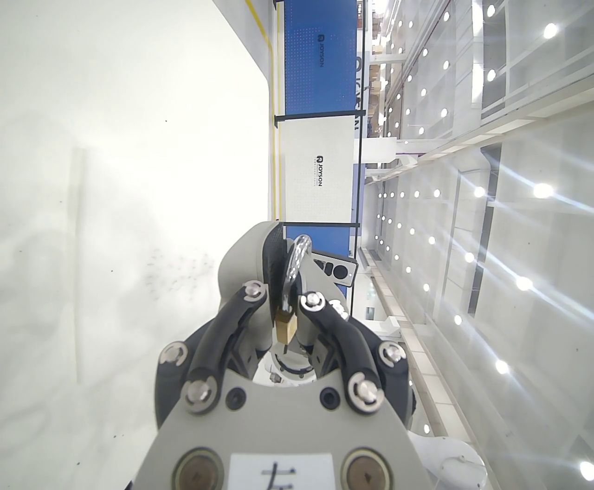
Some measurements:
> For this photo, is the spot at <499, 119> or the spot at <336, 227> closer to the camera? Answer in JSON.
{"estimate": "spot at <336, 227>"}
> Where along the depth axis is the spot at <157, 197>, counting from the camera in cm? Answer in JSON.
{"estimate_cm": 24.2}
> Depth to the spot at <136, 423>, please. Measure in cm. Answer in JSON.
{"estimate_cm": 23.6}
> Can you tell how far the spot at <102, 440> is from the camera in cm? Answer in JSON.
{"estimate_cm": 19.3}
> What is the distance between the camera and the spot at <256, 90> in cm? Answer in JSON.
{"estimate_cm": 49.6}
